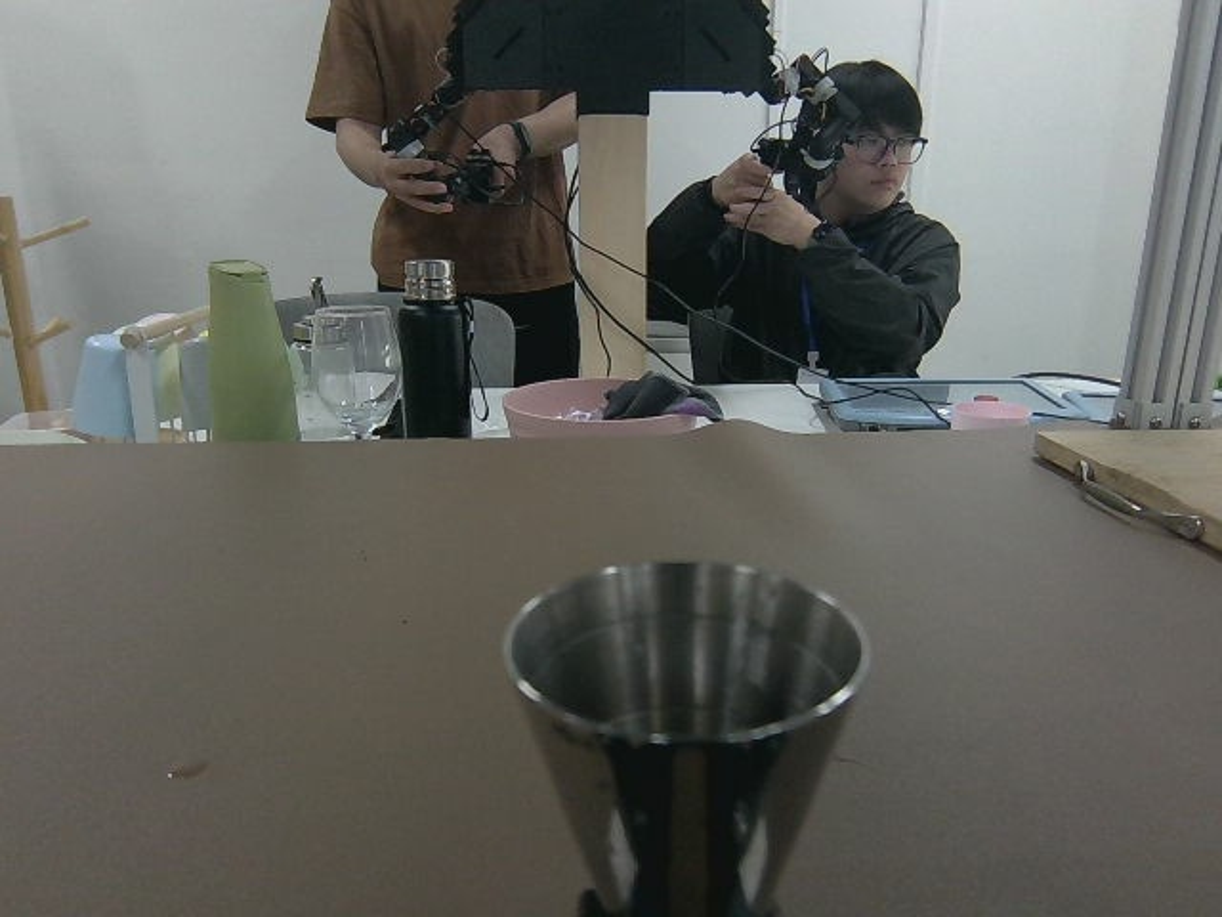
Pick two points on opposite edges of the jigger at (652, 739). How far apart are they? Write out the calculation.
Actual size: about 5.2 cm
Edges: (537, 739), (837, 739)
Apparent size = 837 - 537 = 300 px
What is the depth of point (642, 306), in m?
1.28
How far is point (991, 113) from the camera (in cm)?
259.2
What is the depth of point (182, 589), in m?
0.43
